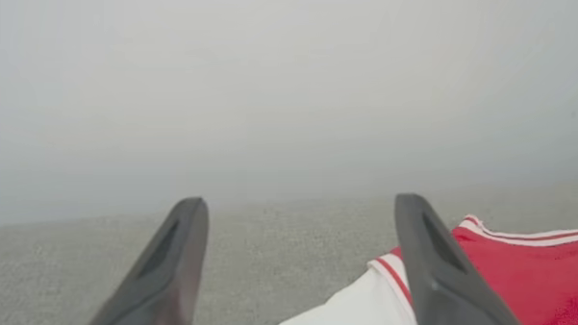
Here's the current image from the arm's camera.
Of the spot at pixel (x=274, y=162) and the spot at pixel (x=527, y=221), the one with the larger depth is the spot at pixel (x=274, y=162).
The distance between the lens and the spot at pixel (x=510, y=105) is 550 mm.
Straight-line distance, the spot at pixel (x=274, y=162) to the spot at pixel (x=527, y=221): 275 mm.
